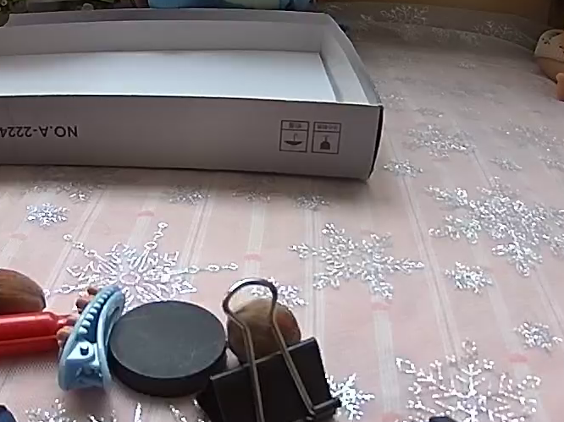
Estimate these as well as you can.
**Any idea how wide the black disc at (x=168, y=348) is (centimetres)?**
3.2 cm.

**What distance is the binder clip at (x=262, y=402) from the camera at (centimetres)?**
15.9 cm.

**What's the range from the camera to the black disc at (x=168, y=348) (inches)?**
6.9 in.

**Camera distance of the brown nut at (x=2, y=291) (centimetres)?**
18.1 cm.

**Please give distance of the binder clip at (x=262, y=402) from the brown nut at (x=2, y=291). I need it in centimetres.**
8.3 cm.

